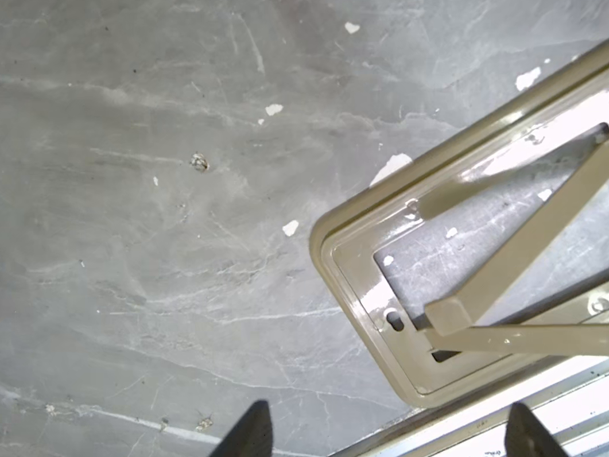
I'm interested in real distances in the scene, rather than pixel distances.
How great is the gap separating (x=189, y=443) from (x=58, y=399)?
0.094 metres

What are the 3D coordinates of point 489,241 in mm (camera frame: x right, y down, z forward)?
(99, 7, 189)

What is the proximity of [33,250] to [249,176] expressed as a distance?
0.148 meters

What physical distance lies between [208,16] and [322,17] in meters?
0.057

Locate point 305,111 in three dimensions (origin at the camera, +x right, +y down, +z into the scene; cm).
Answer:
(0.2, -5.6, 19.6)

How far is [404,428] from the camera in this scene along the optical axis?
238 mm

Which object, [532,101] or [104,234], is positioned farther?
[104,234]

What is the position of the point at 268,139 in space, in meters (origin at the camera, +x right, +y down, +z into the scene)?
(-0.017, -0.044, 0.207)

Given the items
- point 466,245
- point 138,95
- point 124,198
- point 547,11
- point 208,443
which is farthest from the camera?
point 208,443

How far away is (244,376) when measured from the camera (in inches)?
10.21

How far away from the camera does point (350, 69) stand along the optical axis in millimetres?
183

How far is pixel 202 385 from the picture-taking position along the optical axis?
0.270 m

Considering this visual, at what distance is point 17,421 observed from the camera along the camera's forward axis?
1.066 ft

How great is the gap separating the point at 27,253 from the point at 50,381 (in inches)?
3.45

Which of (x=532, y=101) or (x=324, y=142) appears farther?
(x=324, y=142)

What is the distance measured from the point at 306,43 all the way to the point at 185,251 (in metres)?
0.131

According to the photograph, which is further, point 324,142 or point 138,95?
point 138,95

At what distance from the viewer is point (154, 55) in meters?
0.211

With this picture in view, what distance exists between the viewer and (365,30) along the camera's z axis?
17.6cm

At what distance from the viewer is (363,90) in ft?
0.605

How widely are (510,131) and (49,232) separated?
26.8 centimetres

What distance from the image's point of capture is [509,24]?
0.512 ft

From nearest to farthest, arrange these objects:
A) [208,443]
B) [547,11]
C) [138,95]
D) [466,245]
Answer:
[547,11] → [466,245] → [138,95] → [208,443]
